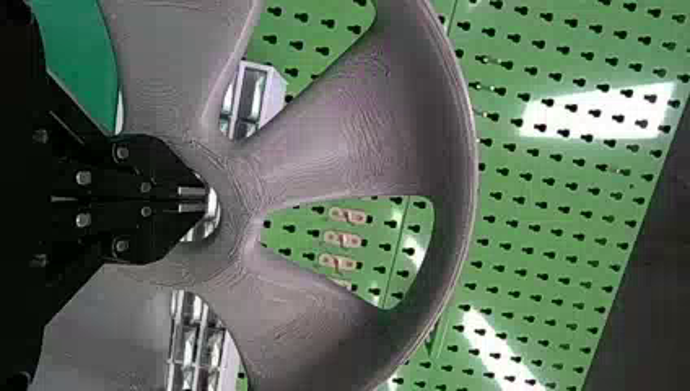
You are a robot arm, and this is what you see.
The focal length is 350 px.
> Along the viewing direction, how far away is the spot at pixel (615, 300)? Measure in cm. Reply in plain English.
The z-distance from the camera to the spot at pixel (615, 300) is 83.9 centimetres.
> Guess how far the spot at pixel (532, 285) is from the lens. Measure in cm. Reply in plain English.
In camera coordinates, the spot at pixel (532, 285) has a depth of 75.1 centimetres.
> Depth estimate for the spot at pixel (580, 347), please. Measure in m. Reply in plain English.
From the lens, the spot at pixel (580, 347) is about 0.780 metres away.
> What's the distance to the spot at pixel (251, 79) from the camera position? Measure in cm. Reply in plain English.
The camera is separated from the spot at pixel (251, 79) by 51.7 centimetres.
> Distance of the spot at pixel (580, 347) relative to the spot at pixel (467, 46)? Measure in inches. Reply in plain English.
The spot at pixel (467, 46) and the spot at pixel (580, 347) are 27.5 inches apart.
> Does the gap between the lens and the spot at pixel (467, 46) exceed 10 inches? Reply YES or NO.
YES.
